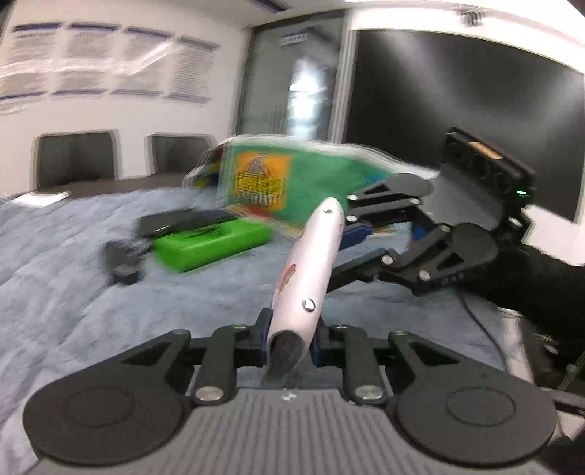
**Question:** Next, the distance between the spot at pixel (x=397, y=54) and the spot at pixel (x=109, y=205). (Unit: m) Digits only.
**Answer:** 2.59

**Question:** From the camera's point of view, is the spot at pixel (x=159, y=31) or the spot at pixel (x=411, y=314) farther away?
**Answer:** spot at pixel (x=159, y=31)

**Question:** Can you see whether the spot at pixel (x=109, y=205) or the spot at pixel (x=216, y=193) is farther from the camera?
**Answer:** spot at pixel (x=216, y=193)

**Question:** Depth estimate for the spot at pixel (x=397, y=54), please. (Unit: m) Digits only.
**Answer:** 1.90

